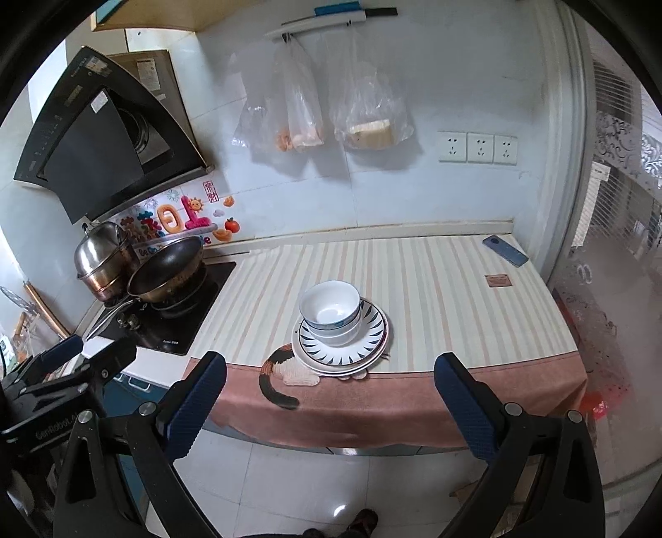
Range to the small brown card? In inches, please. Reply in plain English.

The small brown card sits about 22.5 in away.

How far does pixel [308, 195] lie from the point of view of this shot? In inches, please. Reply in plain English.

It's roughly 29.5 in from the lens.

How much distance separates the camera from the phone? In inches, please. Reply in plain English.

25.2 in or so.

